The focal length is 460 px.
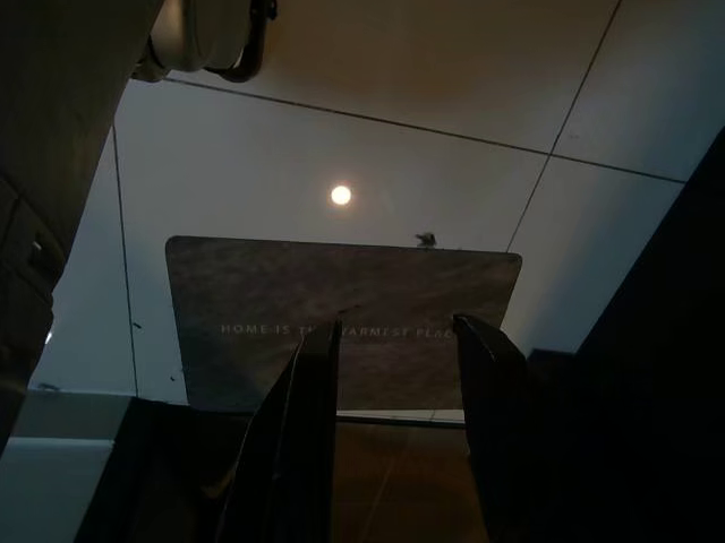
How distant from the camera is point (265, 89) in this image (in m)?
0.573

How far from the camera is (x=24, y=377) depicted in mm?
115

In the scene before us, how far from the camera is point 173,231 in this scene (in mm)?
675

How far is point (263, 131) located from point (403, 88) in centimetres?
19.2

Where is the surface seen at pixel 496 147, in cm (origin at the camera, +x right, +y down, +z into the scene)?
(18.8, -16.3, 64.0)

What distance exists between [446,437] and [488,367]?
3.188ft

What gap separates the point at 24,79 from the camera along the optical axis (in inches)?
4.13

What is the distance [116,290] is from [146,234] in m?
0.124

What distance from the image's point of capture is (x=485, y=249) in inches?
28.96

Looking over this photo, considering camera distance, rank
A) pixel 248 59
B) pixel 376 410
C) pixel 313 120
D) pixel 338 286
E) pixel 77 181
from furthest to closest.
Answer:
pixel 376 410 → pixel 338 286 → pixel 313 120 → pixel 248 59 → pixel 77 181

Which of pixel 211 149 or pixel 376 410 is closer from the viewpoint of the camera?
pixel 211 149

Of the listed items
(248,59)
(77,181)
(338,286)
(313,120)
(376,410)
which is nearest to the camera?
(77,181)

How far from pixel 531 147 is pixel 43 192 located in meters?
0.638

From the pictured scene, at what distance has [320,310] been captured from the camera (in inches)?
30.44

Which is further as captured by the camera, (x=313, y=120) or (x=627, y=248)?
(x=627, y=248)

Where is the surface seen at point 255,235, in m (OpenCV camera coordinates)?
(-0.162, -0.041, 0.688)

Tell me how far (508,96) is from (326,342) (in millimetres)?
591

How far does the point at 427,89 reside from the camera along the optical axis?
58.8 centimetres

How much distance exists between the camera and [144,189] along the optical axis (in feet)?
2.088

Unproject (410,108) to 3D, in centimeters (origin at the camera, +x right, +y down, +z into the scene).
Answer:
(6.3, -20.4, 59.9)

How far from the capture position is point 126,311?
0.748 metres

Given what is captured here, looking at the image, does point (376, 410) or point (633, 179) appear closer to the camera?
point (633, 179)

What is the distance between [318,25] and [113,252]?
1.466 ft
